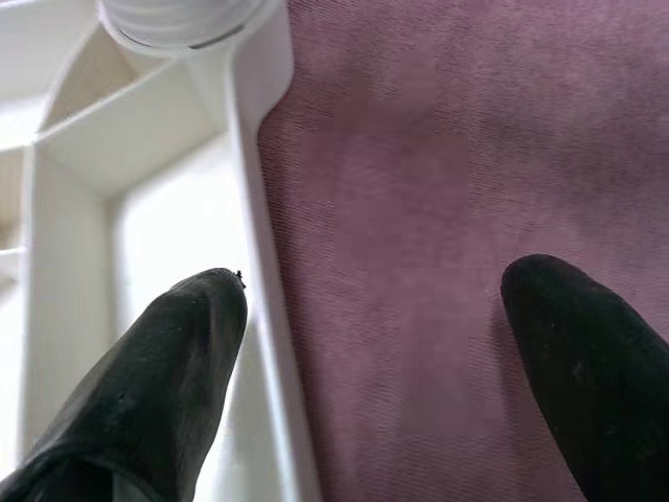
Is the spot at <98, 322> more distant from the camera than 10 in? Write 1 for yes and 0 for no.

0

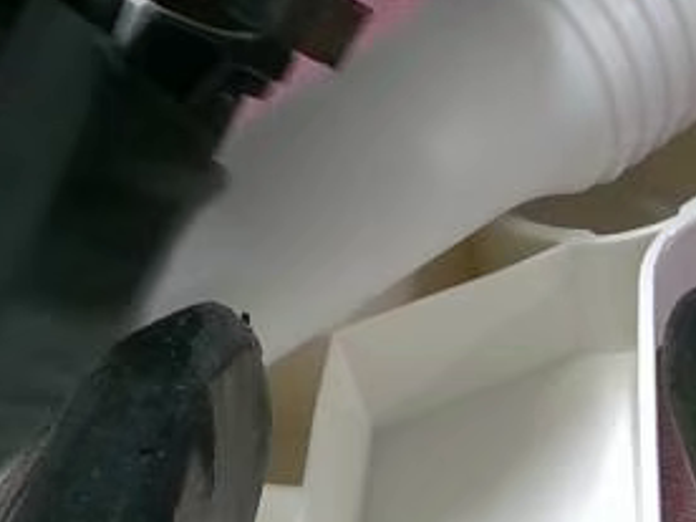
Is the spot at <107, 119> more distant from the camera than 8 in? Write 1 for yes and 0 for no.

0

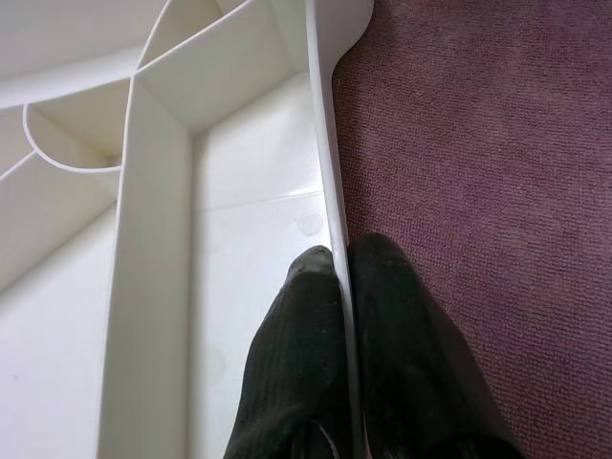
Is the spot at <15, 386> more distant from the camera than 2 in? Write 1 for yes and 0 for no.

1

